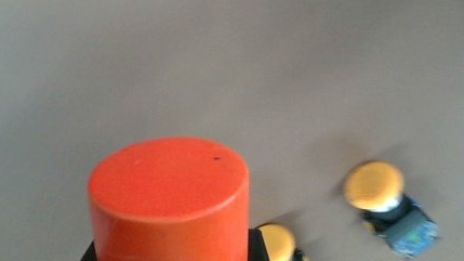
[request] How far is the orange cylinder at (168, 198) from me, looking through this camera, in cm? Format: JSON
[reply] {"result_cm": 10.4}
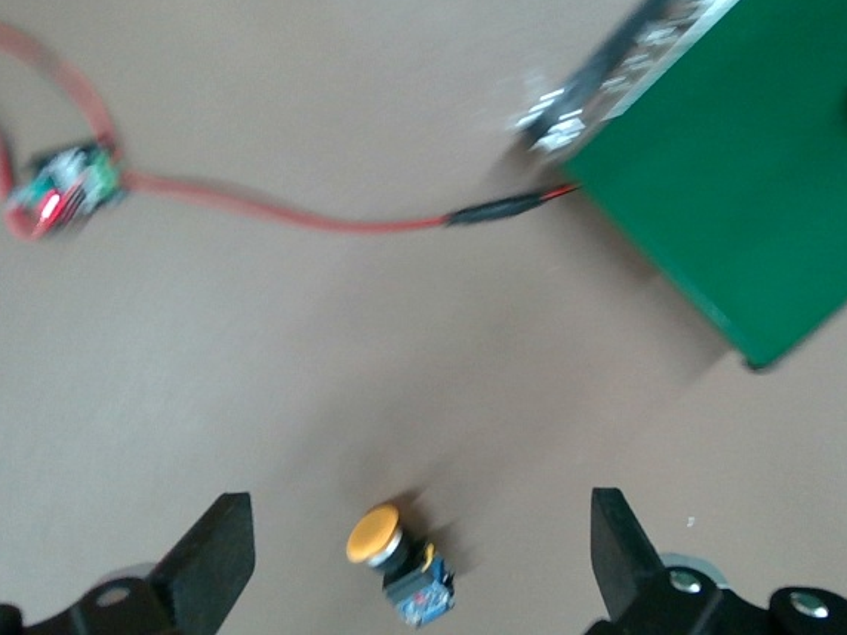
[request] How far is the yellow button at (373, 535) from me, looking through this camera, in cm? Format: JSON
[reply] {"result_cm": 36.8}
